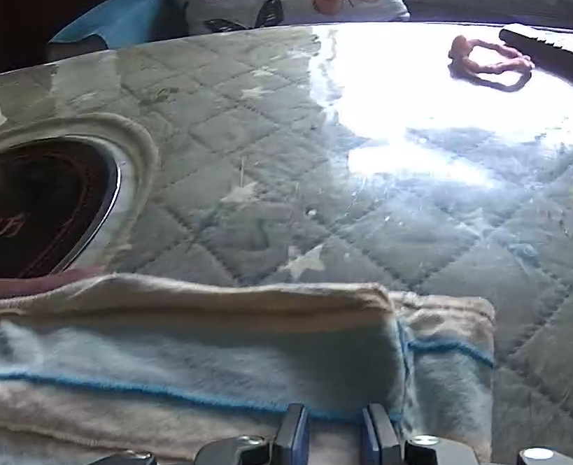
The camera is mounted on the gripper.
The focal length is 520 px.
For this image, determine the depth of point 345,337.
(A) 78.7 centimeters
(B) 36.1 centimeters
(C) 16.5 centimeters
Answer: C
Check whether the distance from the camera to point 401,26 is below 110 centimeters.
(A) Yes
(B) No
Answer: A
Where along the depth axis is point 464,375, counting from the camera?
(A) 16.3 centimeters
(B) 9.5 centimeters
(C) 5.5 centimeters
(D) 3.2 centimeters
Answer: A
Report the depth value at point 68,40.
(A) 121.2 centimeters
(B) 601.3 centimeters
(C) 352.6 centimeters
(D) 206.8 centimeters
Answer: A
What depth would a depth sensor at the camera report for point 109,217?
(A) 46.9 centimeters
(B) 30.2 centimeters
Answer: B
Tell me how far into the scene point 411,74 sits, measured from the camera.
(A) 19.9 centimeters
(B) 9.7 centimeters
(C) 40.8 centimeters
(D) 83.5 centimeters
Answer: C
